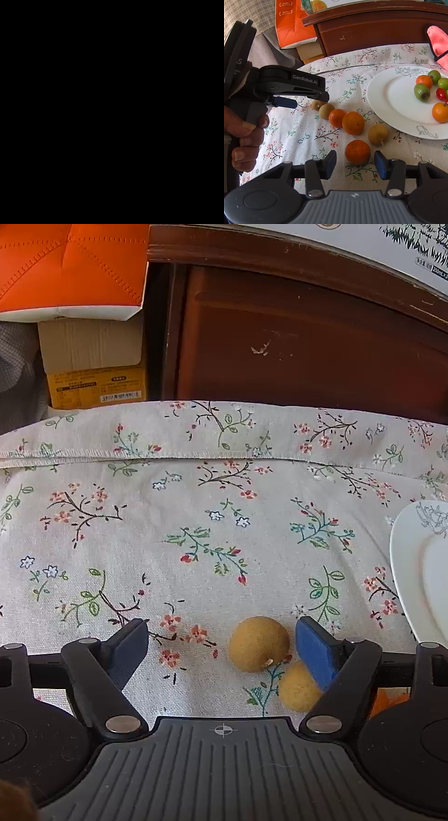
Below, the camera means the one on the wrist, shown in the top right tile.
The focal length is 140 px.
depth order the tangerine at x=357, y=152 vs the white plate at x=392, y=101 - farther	the white plate
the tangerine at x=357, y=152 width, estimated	3 cm
